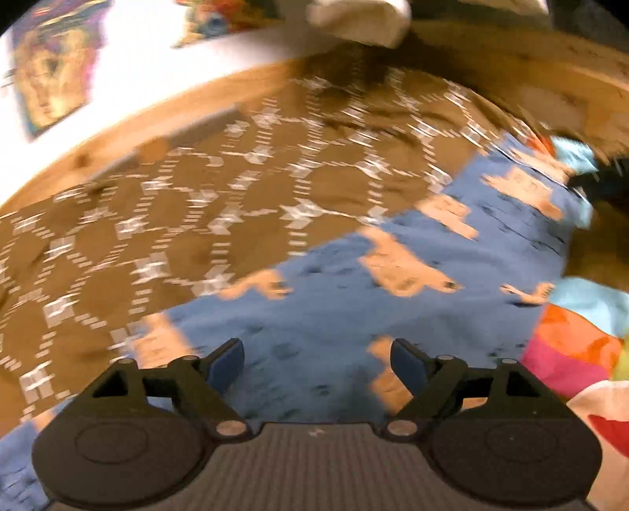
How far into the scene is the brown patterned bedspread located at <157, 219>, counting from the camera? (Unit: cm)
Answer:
31.9 cm.
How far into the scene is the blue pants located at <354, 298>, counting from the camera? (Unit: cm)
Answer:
22.3 cm.
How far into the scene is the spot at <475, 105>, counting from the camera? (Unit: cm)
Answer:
30.4 cm.
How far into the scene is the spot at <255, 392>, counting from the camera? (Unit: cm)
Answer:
18.2 cm.
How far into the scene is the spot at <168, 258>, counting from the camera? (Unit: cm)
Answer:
27.1 cm.
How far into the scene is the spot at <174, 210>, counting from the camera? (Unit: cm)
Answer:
33.4 cm.
